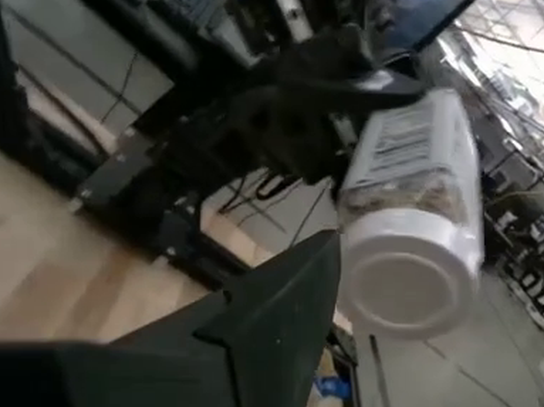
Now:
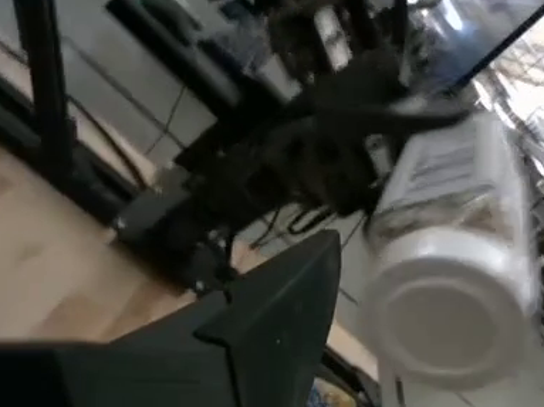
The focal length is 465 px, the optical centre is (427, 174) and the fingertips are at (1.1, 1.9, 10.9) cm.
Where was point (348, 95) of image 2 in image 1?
[311, 69]
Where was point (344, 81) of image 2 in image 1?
[306, 55]
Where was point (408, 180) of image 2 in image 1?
[371, 158]
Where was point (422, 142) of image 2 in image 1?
[383, 121]
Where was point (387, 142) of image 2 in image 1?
[350, 115]
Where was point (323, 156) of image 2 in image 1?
[289, 128]
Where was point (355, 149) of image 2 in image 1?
[320, 118]
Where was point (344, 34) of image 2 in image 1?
[304, 11]
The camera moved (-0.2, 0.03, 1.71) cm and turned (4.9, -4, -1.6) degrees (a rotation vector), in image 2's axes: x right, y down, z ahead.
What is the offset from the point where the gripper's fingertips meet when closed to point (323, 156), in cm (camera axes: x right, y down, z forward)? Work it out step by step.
In image 1: (289, 128)
Lens distortion: small
With the camera's turn undone = (289, 128) rotated by (-4.9, 4, 1.6) degrees = (325, 165)
Shift in y = 165 - 156 = 9 px, too small to triangulate
Depth by eye: about 26.4 cm
Right of the camera = (x - centre x) * depth / focal length = (323 - 427) * 26.4 / 465 = -5.9 cm
Down from the camera = (y - centre y) * depth / focal length = (156 - 174) * 26.4 / 465 = -1.0 cm
From the fingertips = (right, down, depth) - fingertips = (-5.9, -1.0, 26.4) - (1.1, 1.9, 10.9) = (-7.0, -2.9, 15.5) cm
Would the fingertips close on that exact spot? no
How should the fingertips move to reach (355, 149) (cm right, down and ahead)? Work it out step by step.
In image 1: (320, 118)
Lens distortion: small
With the camera's turn undone = (320, 118) rotated by (-4.9, 4, 1.6) degrees = (355, 156)
Shift in y = 156 - 149 = 7 px, too small to triangulate
Depth by eye: about 25.6 cm
Right of the camera = (x - centre x) * depth / focal length = (355 - 427) * 25.6 / 465 = -4.0 cm
Down from the camera = (y - centre y) * depth / focal length = (149 - 174) * 25.6 / 465 = -1.4 cm
From the fingertips = (right, down, depth) - fingertips = (-4.0, -1.4, 25.6) - (1.1, 1.9, 10.9) = (-5.1, -3.3, 14.7) cm
Would the fingertips close on that exact spot? no
